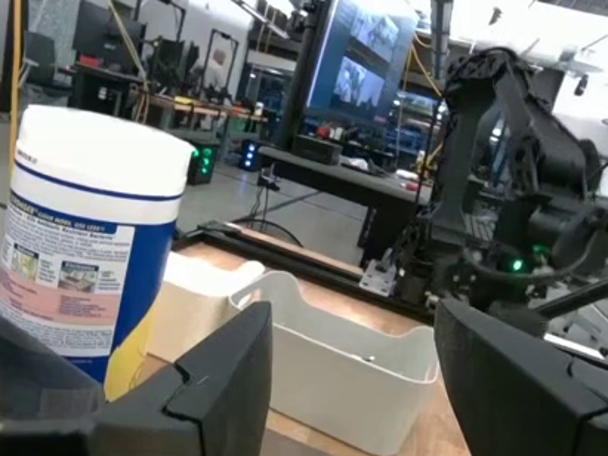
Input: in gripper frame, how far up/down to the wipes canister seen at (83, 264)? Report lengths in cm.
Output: 6.5 centimetres down
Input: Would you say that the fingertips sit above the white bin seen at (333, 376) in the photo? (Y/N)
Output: Y
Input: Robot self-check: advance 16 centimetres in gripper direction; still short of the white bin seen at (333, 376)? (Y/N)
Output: Y
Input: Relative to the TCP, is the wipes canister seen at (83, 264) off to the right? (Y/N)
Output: N
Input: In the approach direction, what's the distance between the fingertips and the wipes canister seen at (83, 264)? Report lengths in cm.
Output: 17.6 centimetres
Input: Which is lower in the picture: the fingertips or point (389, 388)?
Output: point (389, 388)
